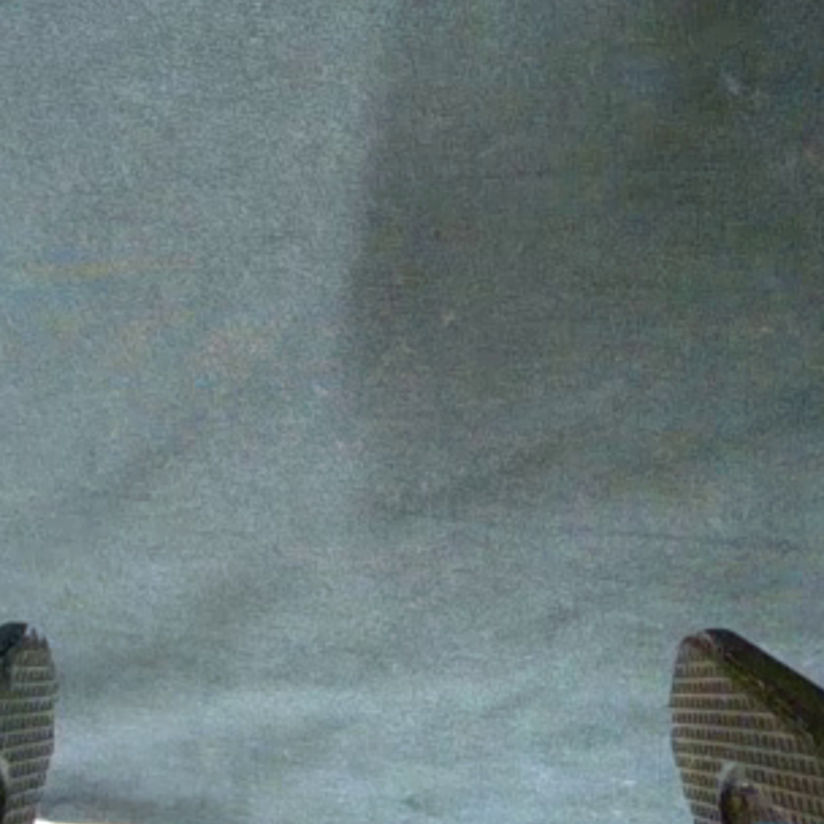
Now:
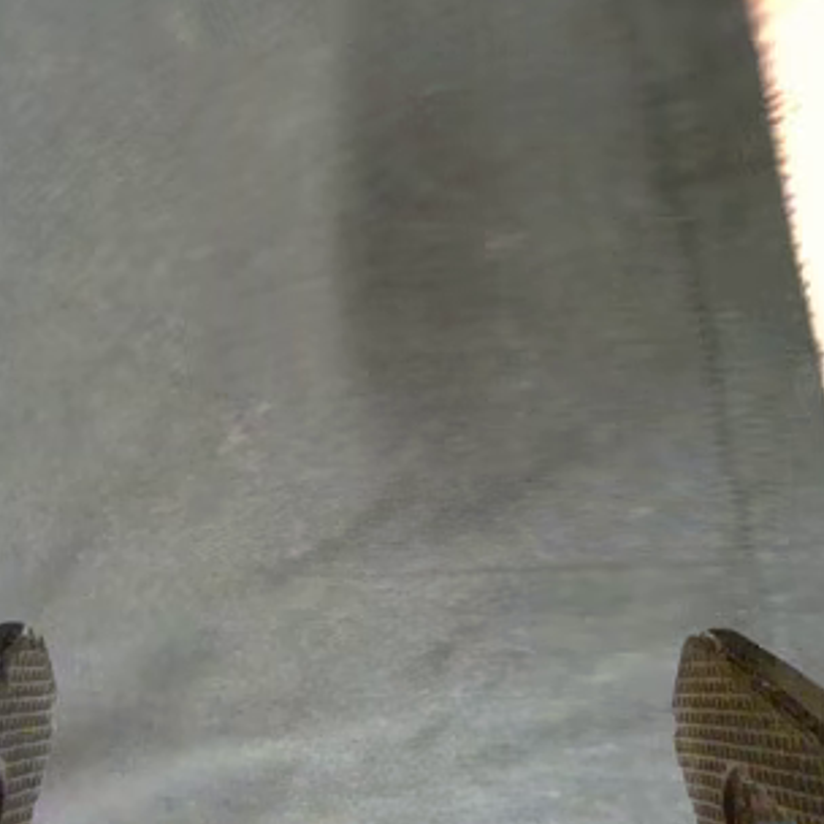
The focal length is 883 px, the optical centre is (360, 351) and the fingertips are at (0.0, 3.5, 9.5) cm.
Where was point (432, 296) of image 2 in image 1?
[689, 215]
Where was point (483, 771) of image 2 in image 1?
[559, 750]
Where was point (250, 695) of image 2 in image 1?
[324, 639]
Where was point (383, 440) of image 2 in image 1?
[575, 374]
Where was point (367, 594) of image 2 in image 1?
[496, 545]
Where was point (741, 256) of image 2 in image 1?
out of view
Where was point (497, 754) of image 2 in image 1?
[580, 734]
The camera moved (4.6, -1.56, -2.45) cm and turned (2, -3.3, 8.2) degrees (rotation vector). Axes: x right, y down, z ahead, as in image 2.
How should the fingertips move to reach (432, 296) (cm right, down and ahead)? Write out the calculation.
In image 1: (689, 215)
Lens distortion: small
Without the rotation = (689, 215) rotated by (-2, 3.3, -8.2) degrees = (725, 194)
Disparity in x = 725 - 432 = 293 px
Pixels from centre = 725 - 360 = 365 px
Depth = (focal length × move right - pixels from centre × move ahead) / disparity = (883 × 4.6 - 365 × (-2.45)) / 293 = (4061.8 - (-894.25)) / 293 = 4956.05 / 293 = 16.9 cm
Right of the camera = (x - centre x) × depth / focal length = (432 - 360) × 16.9 / 883 = 1.4 cm
Down from the camera = (y - centre y) × depth / focal length = (296 - 351) × 16.9 / 883 = -1.1 cm
Offset = (right, down, depth) - fingertips = (1.4, -1.1, 16.9) - (0.0, 3.5, 9.5) = (1.4, -4.6, 7.4) cm
If I closed now, would that point be between the fingertips? no
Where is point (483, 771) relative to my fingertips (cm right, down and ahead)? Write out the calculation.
In image 1: (559, 750)
Lens distortion: small
Without the rotation = (559, 750) rotated by (-2, 3.3, -8.2) degrees = (676, 757)
Disparity in x = 676 - 483 = 193 px
Pixels from centre = 676 - 360 = 316 px
Depth = (focal length × move right - pixels from centre × move ahead) / disparity = (883 × 4.6 - 316 × (-2.45)) / 193 = (4061.8 - (-774.2)) / 193 = 4836 / 193 = 25.1 cm
Right of the camera = (x - centre x) × depth / focal length = (483 - 360) × 25.1 / 883 = 3.5 cm
Down from the camera = (y - centre y) × depth / focal length = (771 - 351) × 25.1 / 883 = 11.9 cm
Offset = (right, down, depth) - fingertips = (3.5, 11.9, 25.1) - (0.0, 3.5, 9.5) = (3.5, 8.4, 15.6) cm
If I closed now, would that point be between the fingertips? no
